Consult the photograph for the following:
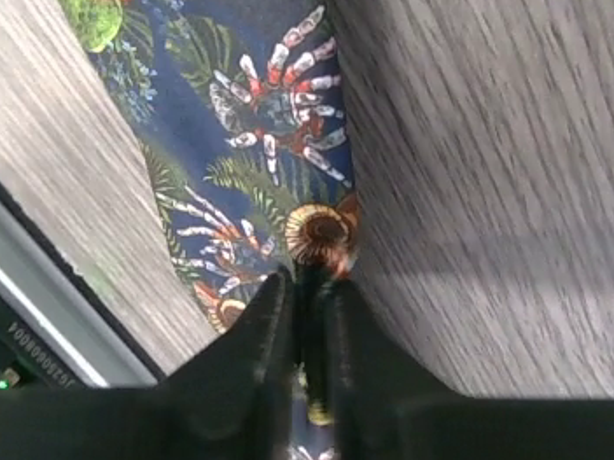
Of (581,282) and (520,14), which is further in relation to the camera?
(581,282)

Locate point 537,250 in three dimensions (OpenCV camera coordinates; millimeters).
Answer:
(46, 4, 136)

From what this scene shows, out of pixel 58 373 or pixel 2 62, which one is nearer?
pixel 2 62

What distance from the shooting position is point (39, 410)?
35 mm

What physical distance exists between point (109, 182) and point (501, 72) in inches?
4.08

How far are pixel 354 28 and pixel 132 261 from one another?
0.347ft

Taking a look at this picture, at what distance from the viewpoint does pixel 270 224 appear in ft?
0.47

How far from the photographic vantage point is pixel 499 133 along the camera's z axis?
12.1cm

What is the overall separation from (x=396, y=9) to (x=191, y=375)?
0.07m

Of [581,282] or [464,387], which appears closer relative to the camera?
[581,282]

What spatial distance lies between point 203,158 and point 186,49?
24 mm

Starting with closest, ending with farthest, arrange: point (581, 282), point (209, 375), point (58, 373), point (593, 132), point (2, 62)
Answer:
1. point (209, 375)
2. point (593, 132)
3. point (581, 282)
4. point (2, 62)
5. point (58, 373)

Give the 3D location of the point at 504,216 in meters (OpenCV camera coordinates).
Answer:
(0.039, -0.003, 0.134)

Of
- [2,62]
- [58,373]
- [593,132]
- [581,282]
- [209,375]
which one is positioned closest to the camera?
[209,375]

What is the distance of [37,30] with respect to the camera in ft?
0.48

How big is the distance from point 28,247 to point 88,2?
12.6cm

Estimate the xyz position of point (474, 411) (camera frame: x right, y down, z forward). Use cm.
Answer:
(0.8, 0.9, 3.5)

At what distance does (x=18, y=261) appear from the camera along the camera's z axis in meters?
0.24

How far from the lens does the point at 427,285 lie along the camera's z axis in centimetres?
15.6

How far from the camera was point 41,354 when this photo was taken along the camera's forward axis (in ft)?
0.83

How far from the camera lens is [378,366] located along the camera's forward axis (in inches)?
3.68

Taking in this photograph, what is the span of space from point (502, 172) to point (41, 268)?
17.3 centimetres

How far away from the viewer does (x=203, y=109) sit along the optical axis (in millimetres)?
131
